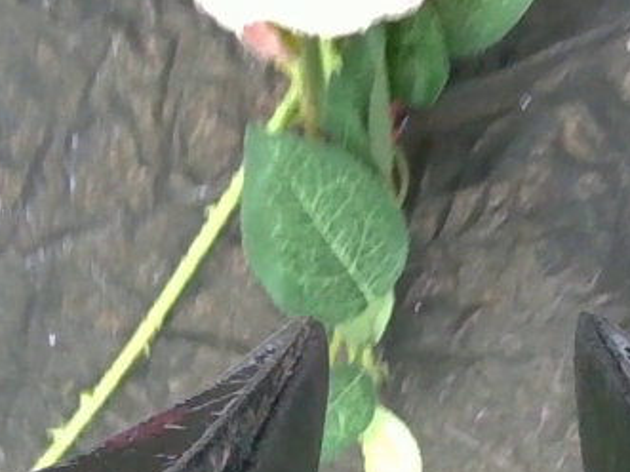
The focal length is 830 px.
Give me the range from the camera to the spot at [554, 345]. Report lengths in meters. 0.267 meters
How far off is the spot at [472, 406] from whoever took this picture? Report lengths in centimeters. 27.7 centimeters
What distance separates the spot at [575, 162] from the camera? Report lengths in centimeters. 25.6 centimeters
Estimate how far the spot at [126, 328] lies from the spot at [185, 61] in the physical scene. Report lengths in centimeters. 9.2 centimeters
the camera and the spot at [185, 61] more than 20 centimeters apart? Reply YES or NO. YES
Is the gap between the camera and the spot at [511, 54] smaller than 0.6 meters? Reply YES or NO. YES
